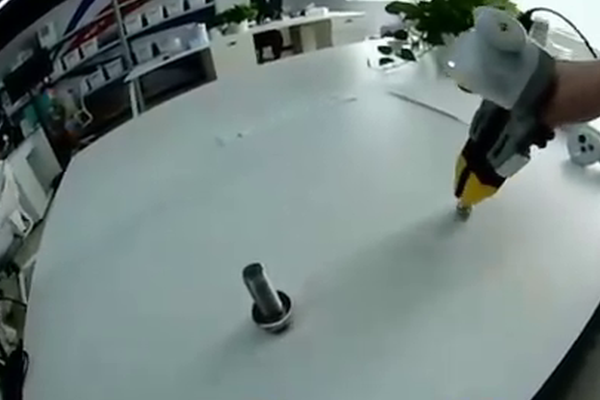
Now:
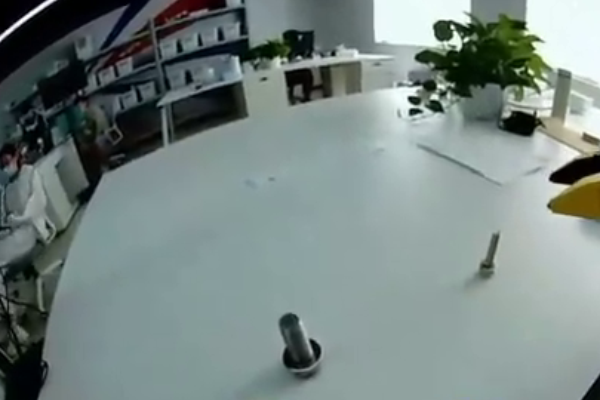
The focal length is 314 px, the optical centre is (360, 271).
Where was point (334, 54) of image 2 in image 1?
[303, 13]
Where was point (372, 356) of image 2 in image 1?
[346, 307]
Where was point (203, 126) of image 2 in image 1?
[172, 94]
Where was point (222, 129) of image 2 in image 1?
[190, 94]
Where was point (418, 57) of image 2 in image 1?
[388, 8]
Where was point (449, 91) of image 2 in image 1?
[421, 40]
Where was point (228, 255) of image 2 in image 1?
[197, 217]
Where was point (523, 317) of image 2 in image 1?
[504, 261]
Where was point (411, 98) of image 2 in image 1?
[381, 48]
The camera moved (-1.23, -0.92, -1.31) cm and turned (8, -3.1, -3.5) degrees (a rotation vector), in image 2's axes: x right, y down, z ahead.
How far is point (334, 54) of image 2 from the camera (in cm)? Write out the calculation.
In image 1: (303, 13)
Lens distortion: too large to triangulate
Depth ≈ 318.8 cm
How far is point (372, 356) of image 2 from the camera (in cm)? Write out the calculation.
In image 1: (346, 307)
Lens distortion: small
With the camera's turn undone = (346, 307) rotated by (-8, 3.1, 3.5) degrees = (359, 352)
Parallax in x = 359 − 372 = -13 px
Pixels from centre = 359 − 360 = -1 px
Depth = (focal length × move right − pixels from centre × move ahead) ÷ parallax = (314 × (-1.23) − (-1) × (-1.31)) ÷ (-13) = (-386.22 − 1.31) ÷ (-13) = -387.53 ÷ (-13) = 29.8 cm
